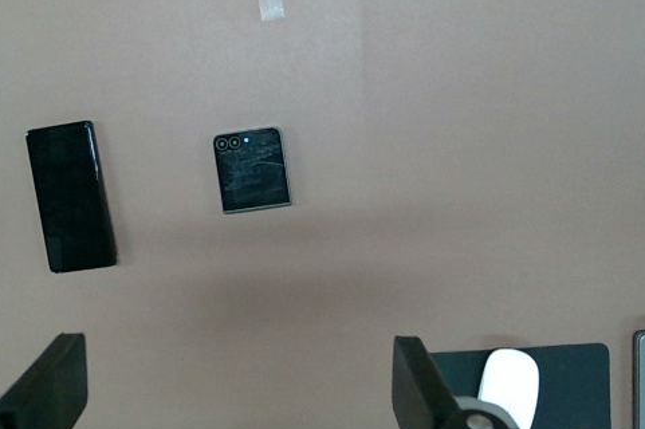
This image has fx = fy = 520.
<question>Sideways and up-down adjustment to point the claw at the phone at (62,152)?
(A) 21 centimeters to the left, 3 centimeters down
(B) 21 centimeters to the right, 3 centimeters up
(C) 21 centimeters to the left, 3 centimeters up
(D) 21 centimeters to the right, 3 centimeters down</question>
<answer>C</answer>
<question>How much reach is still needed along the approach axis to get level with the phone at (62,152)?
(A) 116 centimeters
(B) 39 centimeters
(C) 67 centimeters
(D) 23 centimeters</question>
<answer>B</answer>
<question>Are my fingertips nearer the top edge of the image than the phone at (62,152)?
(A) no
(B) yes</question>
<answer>A</answer>
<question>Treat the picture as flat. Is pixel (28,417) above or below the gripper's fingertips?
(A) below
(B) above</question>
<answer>A</answer>
